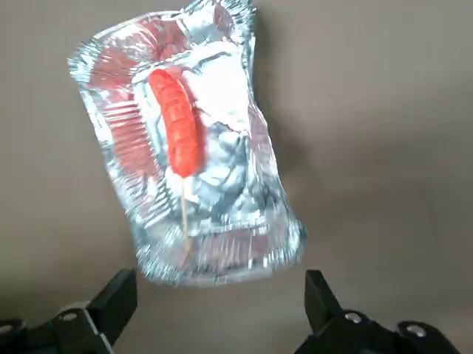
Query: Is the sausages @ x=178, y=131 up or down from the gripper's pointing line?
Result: up
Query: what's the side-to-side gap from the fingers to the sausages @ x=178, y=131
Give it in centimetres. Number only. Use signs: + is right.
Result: -4.8
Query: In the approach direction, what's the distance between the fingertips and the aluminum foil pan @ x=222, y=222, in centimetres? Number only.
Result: 12.9
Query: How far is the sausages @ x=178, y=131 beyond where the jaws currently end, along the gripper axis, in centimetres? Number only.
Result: 11.6
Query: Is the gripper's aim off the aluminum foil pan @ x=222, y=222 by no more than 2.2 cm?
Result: yep
